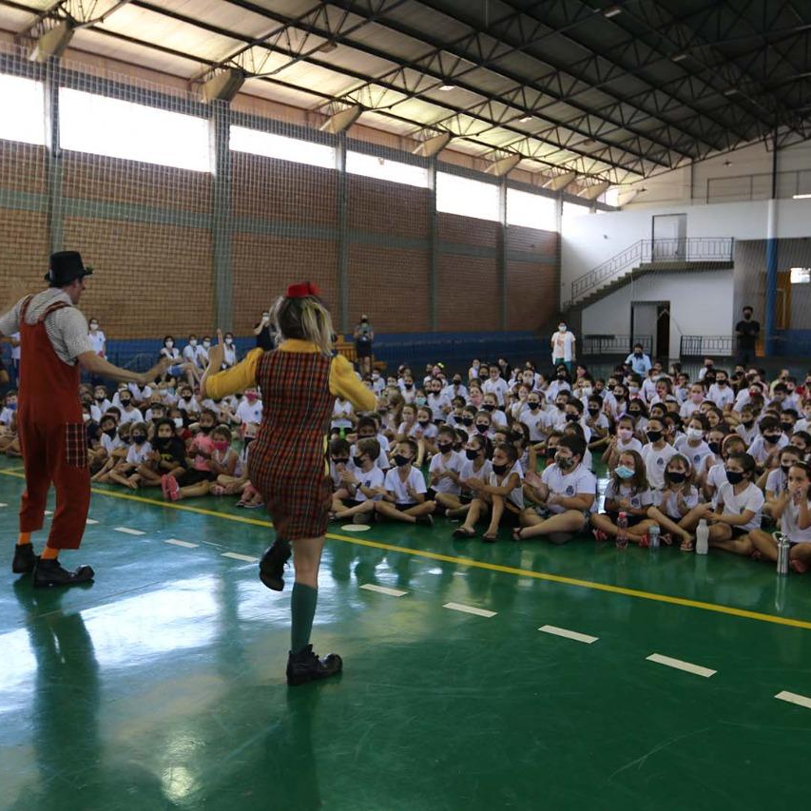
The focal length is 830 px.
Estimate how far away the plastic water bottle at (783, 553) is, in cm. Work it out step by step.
Opposite edges: (782, 532), (784, 574)
Physical size ≈ 34.7 cm
Apparent size = √((784 − 782)² + (574 − 532)²) = 42 px
Depth = focal length × physical size ÷ apparent size = 830 × 34.7 ÷ 42 = 685.7 cm
